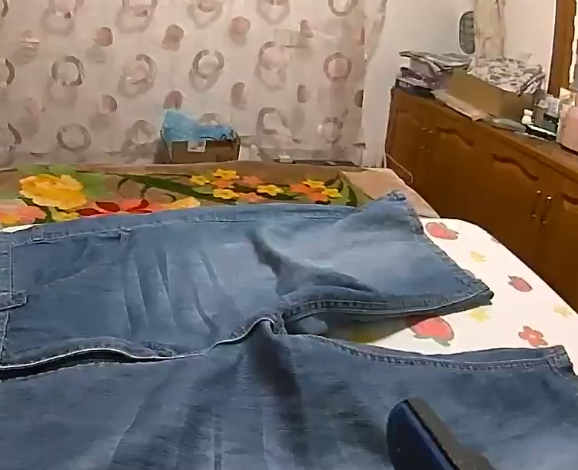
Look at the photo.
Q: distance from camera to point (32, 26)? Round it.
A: around 168 cm
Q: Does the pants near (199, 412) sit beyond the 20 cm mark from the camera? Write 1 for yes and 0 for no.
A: 1
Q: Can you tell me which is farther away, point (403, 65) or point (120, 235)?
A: point (403, 65)
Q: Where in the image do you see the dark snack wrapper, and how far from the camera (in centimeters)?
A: I don't see the dark snack wrapper anywhere in the frame.
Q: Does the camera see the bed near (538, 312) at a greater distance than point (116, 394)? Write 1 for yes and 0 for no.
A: 1
